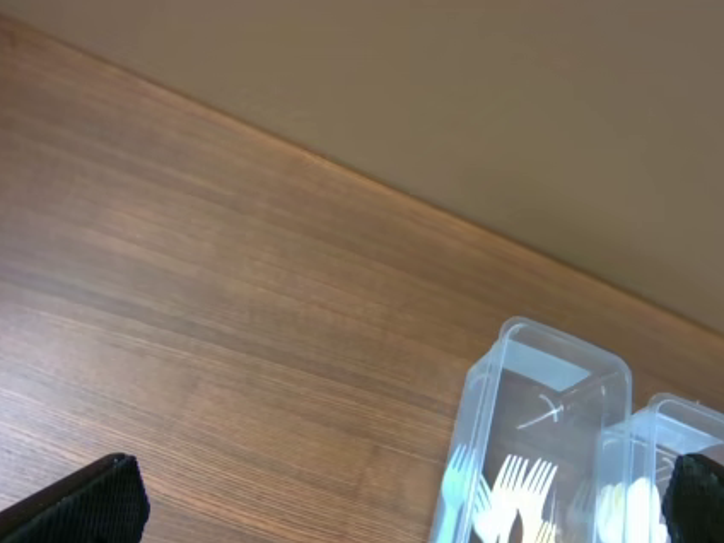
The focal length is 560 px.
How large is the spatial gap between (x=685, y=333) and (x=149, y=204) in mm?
634

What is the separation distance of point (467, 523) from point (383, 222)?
0.320 m

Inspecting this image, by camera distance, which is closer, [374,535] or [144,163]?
[374,535]

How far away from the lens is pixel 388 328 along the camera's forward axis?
0.562m

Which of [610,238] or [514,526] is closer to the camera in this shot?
[514,526]

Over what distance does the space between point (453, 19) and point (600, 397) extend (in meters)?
0.379

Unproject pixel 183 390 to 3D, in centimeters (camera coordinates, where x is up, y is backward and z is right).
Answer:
(-10.2, -48.8, -15.2)

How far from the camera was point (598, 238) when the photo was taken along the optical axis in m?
0.606

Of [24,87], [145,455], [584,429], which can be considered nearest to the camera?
[145,455]

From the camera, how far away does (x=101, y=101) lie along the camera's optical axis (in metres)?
0.610

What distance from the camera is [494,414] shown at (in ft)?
1.779

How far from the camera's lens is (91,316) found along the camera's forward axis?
0.501 m

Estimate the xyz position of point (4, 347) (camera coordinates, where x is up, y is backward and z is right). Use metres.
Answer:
(-0.062, -0.473, -0.290)

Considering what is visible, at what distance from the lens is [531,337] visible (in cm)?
49.3

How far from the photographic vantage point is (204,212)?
57.5 cm

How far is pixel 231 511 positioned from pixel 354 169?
1.244 feet

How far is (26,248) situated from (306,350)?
26.3 cm

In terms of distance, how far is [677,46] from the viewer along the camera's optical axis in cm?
40.3

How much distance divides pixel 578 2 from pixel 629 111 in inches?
4.35

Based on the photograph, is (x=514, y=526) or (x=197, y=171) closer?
(x=514, y=526)

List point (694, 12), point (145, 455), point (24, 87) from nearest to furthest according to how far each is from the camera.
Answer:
1. point (694, 12)
2. point (145, 455)
3. point (24, 87)

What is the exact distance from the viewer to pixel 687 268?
0.594m

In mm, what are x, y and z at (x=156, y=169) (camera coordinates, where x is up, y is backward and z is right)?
(103, -586, -208)
